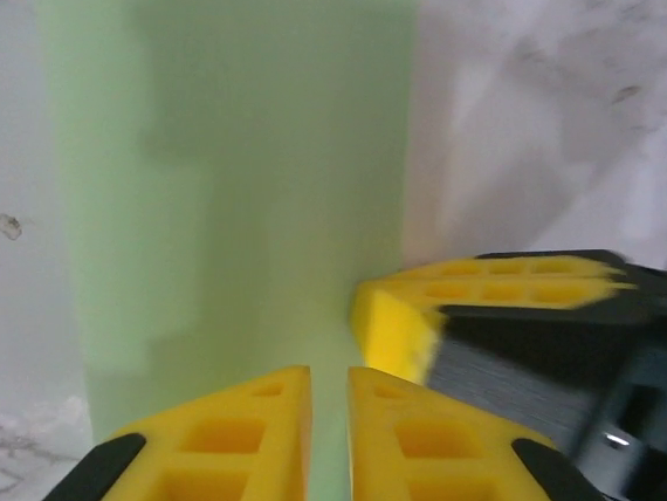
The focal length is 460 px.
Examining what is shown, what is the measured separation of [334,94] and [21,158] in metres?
0.070

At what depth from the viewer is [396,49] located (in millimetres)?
120

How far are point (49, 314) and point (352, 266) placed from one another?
0.246ft

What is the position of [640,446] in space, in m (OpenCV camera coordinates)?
(0.062, 0.039, 0.092)

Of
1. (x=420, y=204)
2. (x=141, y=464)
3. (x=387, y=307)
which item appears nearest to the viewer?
(x=141, y=464)

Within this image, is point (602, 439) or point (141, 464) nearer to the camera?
point (141, 464)

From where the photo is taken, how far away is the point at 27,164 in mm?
86

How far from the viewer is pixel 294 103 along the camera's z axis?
110 mm

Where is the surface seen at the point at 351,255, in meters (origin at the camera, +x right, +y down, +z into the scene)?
(0.005, 0.001, 0.129)

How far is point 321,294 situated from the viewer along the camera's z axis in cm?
12.7

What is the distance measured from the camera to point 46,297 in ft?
0.307

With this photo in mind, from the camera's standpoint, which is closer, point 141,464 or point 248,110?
point 141,464

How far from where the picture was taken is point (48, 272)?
93mm

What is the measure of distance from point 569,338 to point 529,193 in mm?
86

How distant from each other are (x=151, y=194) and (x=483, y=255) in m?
0.098

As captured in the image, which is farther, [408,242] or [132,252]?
[408,242]

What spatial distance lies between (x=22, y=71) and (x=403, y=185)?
0.093 metres

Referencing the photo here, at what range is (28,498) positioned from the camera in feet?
0.334

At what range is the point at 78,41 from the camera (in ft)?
0.281

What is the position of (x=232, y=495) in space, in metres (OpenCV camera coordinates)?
(-0.013, 0.032, 0.059)

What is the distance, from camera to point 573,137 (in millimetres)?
164

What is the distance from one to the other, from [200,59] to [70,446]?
0.092 metres

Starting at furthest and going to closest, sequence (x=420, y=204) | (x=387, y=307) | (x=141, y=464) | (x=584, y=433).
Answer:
(x=420, y=204)
(x=387, y=307)
(x=584, y=433)
(x=141, y=464)
